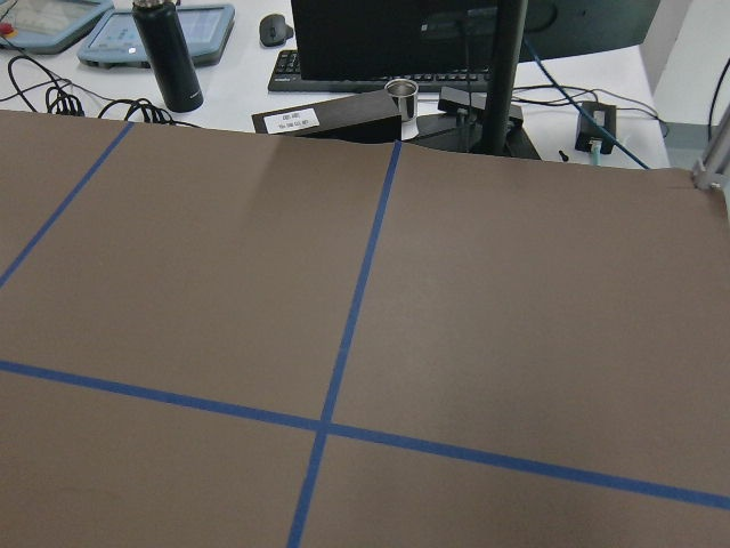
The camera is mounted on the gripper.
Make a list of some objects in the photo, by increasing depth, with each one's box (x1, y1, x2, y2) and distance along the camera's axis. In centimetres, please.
- black monitor: [292, 0, 660, 146]; 73.2 cm
- black cardboard box: [252, 90, 402, 144]; 83.0 cm
- black bottle: [132, 0, 203, 112]; 85.4 cm
- black power adapter: [575, 102, 616, 154]; 86.4 cm
- metal cup: [384, 79, 419, 122]; 89.9 cm
- black cable: [97, 98, 198, 128]; 91.2 cm
- black cable: [513, 83, 670, 138]; 92.1 cm
- black cable: [46, 87, 86, 116]; 94.9 cm
- black keyboard: [268, 50, 488, 92]; 102.2 cm
- black computer mouse: [259, 14, 293, 47]; 112.9 cm

